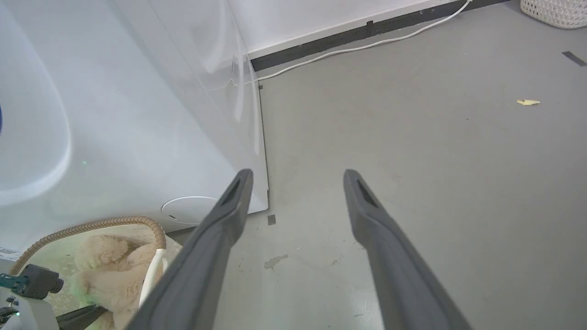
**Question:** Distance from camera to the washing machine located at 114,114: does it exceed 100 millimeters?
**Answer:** Yes

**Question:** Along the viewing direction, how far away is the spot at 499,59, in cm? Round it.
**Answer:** 56 centimeters

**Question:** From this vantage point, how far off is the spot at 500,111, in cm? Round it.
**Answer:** 47 centimeters

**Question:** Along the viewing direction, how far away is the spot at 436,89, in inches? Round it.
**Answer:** 22 inches

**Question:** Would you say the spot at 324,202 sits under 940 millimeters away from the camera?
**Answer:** Yes

